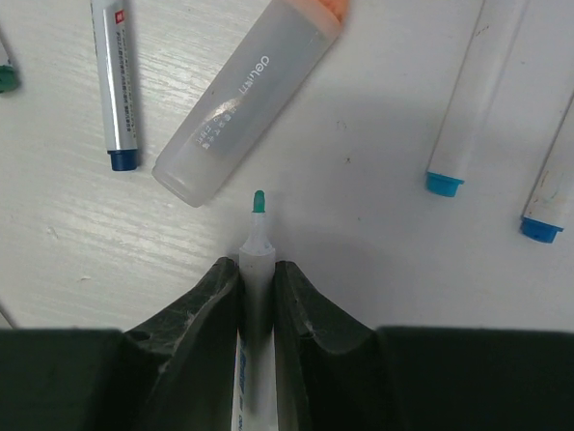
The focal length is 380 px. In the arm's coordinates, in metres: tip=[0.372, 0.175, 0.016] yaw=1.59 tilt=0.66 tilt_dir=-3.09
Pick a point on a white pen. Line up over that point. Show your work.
White pen: at (109, 14)
Going straight down, the gripper lands at: (256, 269)
Gap right in the image ≈ -0.048 m
Gap up in the image ≈ 0.090 m
Image right, in the arm's axes = (cos(yaw), sin(yaw)) = (cos(1.59), sin(1.59)) = (-0.019, 1.000)
Image up, in the arm's axes = (-sin(yaw), cos(yaw)) = (-1.000, -0.019)
Move = gap right · image right + gap up · image up = -0.048 · (-0.019, 1.000) + 0.090 · (-1.000, -0.019) = (-0.089, -0.050) m
New position = tip + move = (0.372, 0.175) + (-0.089, -0.050) = (0.283, 0.125) m
Distance to move = √((-0.089)² + (-0.050)²) = 0.102 m
Lined up before the move (within 0.02 m)? 0.102 ≥ 0.02, so no
